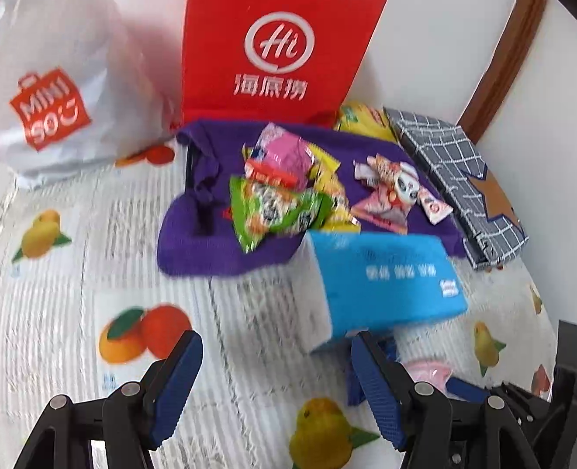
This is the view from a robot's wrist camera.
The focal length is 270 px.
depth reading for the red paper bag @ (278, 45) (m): 0.27
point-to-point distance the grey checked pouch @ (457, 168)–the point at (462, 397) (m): 0.44
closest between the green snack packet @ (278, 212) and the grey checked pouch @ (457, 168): green snack packet
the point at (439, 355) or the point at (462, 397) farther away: point at (439, 355)
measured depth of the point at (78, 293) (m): 0.18
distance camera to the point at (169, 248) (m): 0.21
